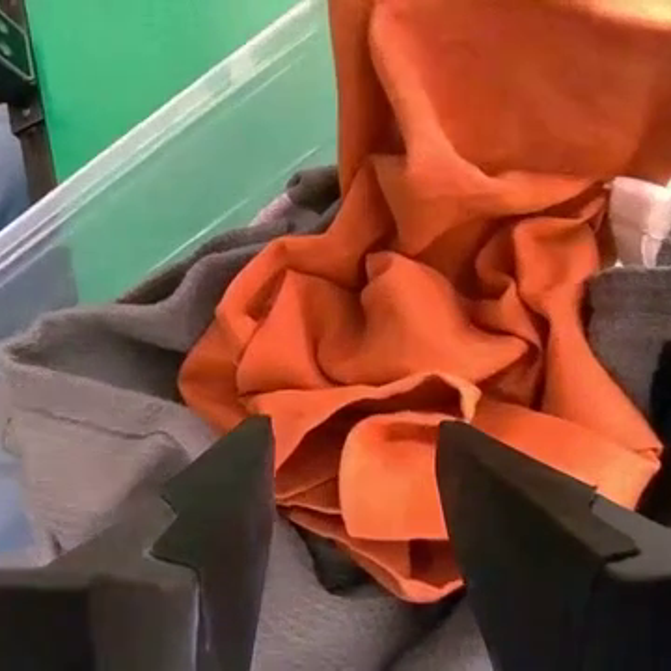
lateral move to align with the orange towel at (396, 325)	right 1.4 cm
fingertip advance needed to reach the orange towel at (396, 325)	5.8 cm
